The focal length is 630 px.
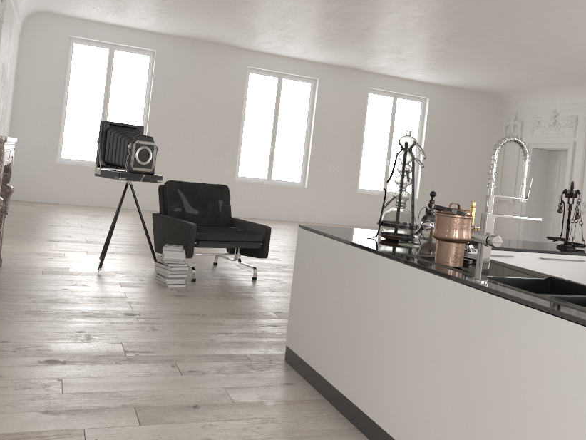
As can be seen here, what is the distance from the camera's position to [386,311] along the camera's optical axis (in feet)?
9.79

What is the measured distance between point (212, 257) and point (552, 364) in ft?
21.2

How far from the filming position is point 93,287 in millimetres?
5713

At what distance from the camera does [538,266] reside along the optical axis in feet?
13.5

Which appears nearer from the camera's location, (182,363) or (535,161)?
(182,363)

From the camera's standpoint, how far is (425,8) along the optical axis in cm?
908

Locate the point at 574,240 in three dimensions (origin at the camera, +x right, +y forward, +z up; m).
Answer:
(6.39, 14.09, -0.47)

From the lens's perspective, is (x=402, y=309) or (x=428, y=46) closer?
(x=402, y=309)

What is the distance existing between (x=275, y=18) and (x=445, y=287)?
9.12 m

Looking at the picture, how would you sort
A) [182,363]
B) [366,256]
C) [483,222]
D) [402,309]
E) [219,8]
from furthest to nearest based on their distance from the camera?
1. [219,8]
2. [182,363]
3. [366,256]
4. [402,309]
5. [483,222]

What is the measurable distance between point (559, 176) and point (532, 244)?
11969 mm

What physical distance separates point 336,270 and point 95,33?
11.2 meters

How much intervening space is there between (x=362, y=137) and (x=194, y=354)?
11955mm

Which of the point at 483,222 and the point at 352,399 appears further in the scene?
the point at 352,399

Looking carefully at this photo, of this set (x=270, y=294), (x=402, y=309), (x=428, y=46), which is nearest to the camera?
(x=402, y=309)

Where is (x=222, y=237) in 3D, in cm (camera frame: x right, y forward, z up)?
(-72, 651, -17)

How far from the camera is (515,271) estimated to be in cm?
291

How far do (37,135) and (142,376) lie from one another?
1057cm

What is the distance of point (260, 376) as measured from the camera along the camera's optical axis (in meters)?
3.82

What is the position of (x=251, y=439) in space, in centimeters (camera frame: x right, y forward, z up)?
(-19, 295, -99)

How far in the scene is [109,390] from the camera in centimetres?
337

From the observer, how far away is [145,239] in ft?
29.9

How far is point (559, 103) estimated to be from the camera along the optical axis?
14.7 meters
